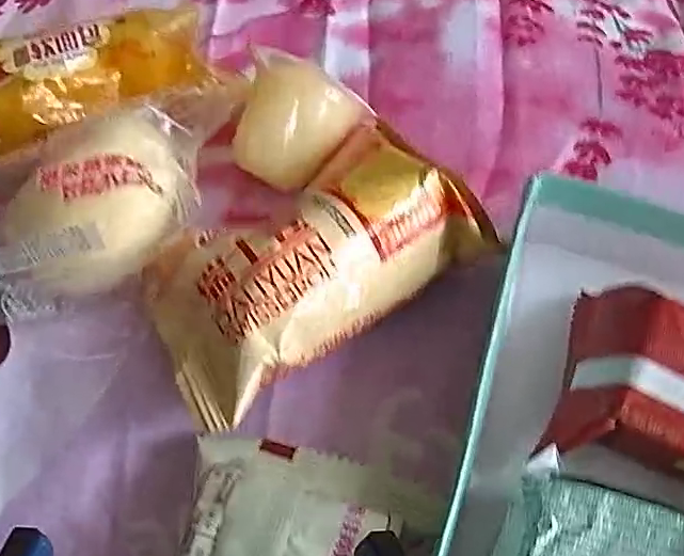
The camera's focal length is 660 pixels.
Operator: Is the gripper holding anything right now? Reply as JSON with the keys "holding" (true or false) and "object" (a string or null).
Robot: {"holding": false, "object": null}
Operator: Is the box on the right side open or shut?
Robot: Open
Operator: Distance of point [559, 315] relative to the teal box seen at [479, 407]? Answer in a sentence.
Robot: I get 2.3 inches.
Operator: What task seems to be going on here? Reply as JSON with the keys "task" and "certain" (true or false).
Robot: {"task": "sorting or packing wrapped snacks into a box", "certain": false}
